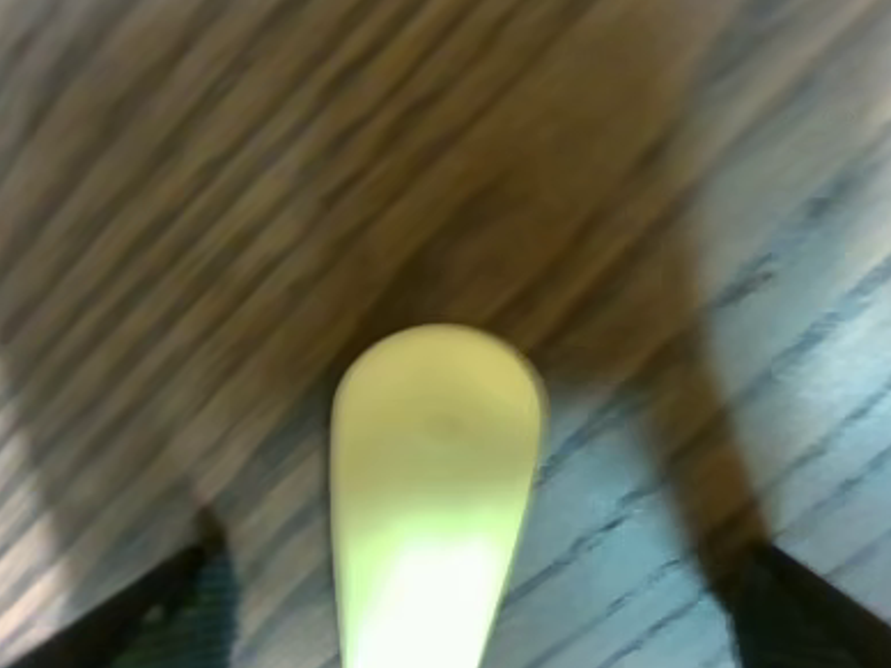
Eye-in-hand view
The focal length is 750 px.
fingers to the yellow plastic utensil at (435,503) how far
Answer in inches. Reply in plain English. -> The gap from the gripper tips to the yellow plastic utensil at (435,503) is around 0.7 in.
